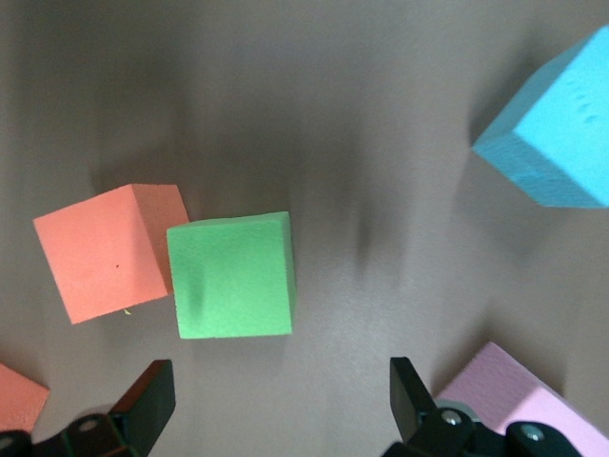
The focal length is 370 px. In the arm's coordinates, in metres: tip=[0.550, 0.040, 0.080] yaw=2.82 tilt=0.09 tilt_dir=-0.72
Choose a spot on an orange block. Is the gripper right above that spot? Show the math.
Orange block: pixel (105, 243)
Where the gripper would land: (300, 309)
Offset right in the image ≈ -0.096 m
Offset up in the image ≈ 0.051 m
Image right, in the arm's axes = (cos(yaw), sin(yaw)) = (cos(2.82), sin(2.82)) = (-0.949, 0.316)
Image up, in the arm's axes = (-sin(yaw), cos(yaw)) = (-0.316, -0.949)
Move = offset right × image right + offset up × image up = -0.096 × (-0.949, 0.316) + 0.051 × (-0.316, -0.949) = (0.075, -0.079) m
Target = tip + move = (0.550, 0.040) + (0.075, -0.079) = (0.625, -0.039) m
Length of the move = √(0.075² + (-0.079)²) = 0.109 m
Lined up (within 0.02 m)? 0.109 ≥ 0.02, so no
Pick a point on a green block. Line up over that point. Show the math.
Green block: pixel (231, 264)
Where the gripper would land: (300, 309)
Offset right in the image ≈ -0.028 m
Offset up in the image ≈ 0.041 m
Image right, in the arm's axes = (cos(yaw), sin(yaw)) = (cos(2.82), sin(2.82)) = (-0.949, 0.316)
Image up, in the arm's axes = (-sin(yaw), cos(yaw)) = (-0.316, -0.949)
Move = offset right × image right + offset up × image up = -0.028 × (-0.949, 0.316) + 0.041 × (-0.316, -0.949) = (0.014, -0.048) m
Target = tip + move = (0.550, 0.040) + (0.014, -0.048) = (0.564, -0.008) m
Length of the move = √(0.014² + (-0.048)²) = 0.050 m
Lined up already (within 0.02 m)? 0.050 ≥ 0.02, so no
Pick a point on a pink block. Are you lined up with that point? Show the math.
Pink block: pixel (500, 389)
Where the gripper would land: (300, 309)
Offset right in the image ≈ 0.114 m
Offset up in the image ≈ -0.034 m
Image right, in the arm's axes = (cos(yaw), sin(yaw)) = (cos(2.82), sin(2.82)) = (-0.949, 0.316)
Image up, in the arm's axes = (-sin(yaw), cos(yaw)) = (-0.316, -0.949)
Move = offset right × image right + offset up × image up = 0.114 × (-0.949, 0.316) + (-0.034) × (-0.316, -0.949) = (-0.097, 0.068) m
Target = tip + move = (0.550, 0.040) + (-0.097, 0.068) = (0.453, 0.108) m
Length of the move = √((-0.097)² + 0.068²) = 0.118 m
Lined up (within 0.02 m)? 0.118 ≥ 0.02, so no
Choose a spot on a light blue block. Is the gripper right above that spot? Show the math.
Light blue block: pixel (546, 142)
Where the gripper would land: (300, 309)
Offset right in the image ≈ 0.123 m
Offset up in the image ≈ 0.099 m
Image right, in the arm's axes = (cos(yaw), sin(yaw)) = (cos(2.82), sin(2.82)) = (-0.949, 0.316)
Image up, in the arm's axes = (-sin(yaw), cos(yaw)) = (-0.316, -0.949)
Move = offset right × image right + offset up × image up = 0.123 × (-0.949, 0.316) + 0.099 × (-0.316, -0.949) = (-0.148, -0.055) m
Target = tip + move = (0.550, 0.040) + (-0.148, -0.055) = (0.402, -0.015) m
Length of the move = √((-0.148)² + (-0.055)²) = 0.158 m
Lined up (within 0.02 m)? 0.158 ≥ 0.02, so no
